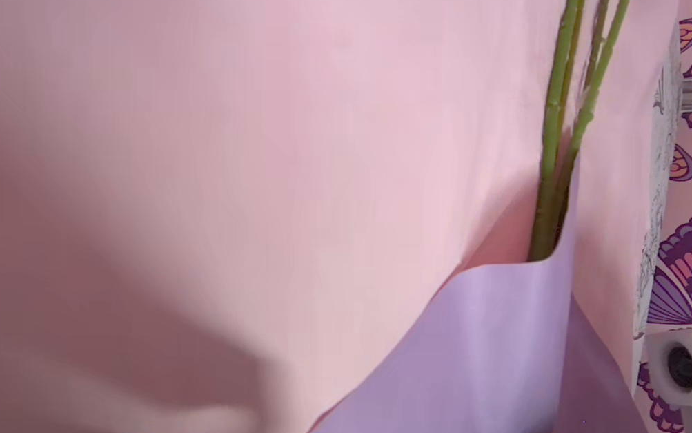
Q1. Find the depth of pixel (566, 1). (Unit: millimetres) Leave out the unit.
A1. 247

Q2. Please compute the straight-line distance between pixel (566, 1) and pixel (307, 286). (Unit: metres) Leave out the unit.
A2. 0.214

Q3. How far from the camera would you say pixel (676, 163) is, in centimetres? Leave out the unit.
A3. 79.0

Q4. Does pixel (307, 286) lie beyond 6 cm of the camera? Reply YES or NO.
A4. YES

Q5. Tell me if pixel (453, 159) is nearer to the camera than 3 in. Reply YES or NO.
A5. NO

